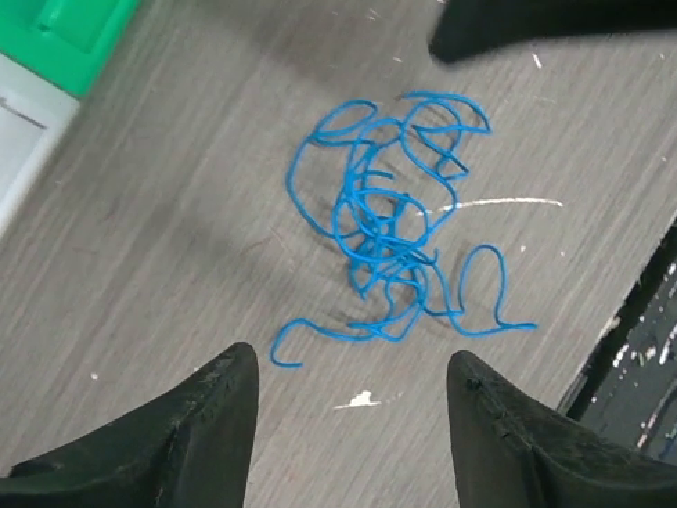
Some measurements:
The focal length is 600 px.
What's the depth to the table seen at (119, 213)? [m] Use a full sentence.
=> From where the picture was taken, the table seen at (119, 213) is about 0.272 m away.
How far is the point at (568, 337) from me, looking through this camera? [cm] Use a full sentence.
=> The estimated depth of the point at (568, 337) from the camera is 31.8 cm.
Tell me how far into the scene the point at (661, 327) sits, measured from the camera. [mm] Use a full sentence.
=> The camera sees the point at (661, 327) at a depth of 327 mm.
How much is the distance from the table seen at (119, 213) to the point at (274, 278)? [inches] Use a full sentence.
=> Measured in 3D, the distance from the table seen at (119, 213) to the point at (274, 278) is 3.0 in.
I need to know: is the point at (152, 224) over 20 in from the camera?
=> no
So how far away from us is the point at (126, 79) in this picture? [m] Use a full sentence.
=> The point at (126, 79) lies at roughly 0.267 m from the camera.
